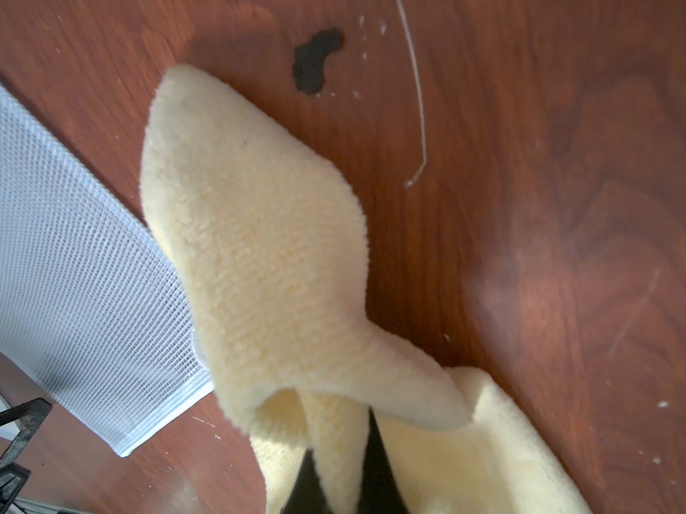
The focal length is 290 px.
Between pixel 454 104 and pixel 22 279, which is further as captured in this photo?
pixel 22 279

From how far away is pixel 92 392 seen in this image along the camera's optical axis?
23.5 cm

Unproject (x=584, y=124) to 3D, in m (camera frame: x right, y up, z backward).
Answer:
(0.059, 0.030, -0.068)

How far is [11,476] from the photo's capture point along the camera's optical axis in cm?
28.0

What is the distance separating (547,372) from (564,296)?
1.20 inches

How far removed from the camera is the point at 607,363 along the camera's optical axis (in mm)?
92

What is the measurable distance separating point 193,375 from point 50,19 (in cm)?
16.1

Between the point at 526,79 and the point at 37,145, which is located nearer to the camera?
the point at 526,79

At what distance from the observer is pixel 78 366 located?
0.729 feet

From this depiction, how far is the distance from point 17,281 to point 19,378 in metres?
0.15

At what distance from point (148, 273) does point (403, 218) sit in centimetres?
12.8

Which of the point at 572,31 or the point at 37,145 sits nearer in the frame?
the point at 572,31

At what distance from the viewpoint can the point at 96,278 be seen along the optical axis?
0.16 metres

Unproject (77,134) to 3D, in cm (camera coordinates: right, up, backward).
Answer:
(-10.9, 4.7, -12.2)

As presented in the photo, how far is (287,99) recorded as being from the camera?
0.09 m

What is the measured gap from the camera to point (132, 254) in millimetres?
143

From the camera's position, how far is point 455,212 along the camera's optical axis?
0.09 meters
